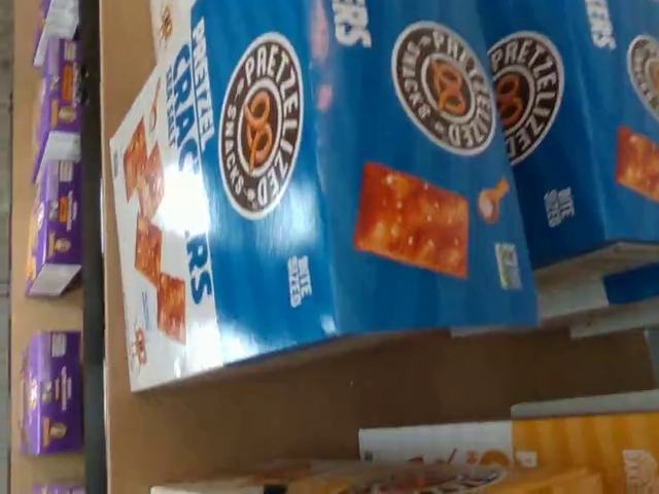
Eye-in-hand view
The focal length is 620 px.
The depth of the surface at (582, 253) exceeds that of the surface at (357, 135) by 67mm.
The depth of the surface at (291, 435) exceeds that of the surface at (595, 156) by 136mm.
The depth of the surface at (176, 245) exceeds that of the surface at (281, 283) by 75mm.
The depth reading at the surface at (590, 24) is 241mm.
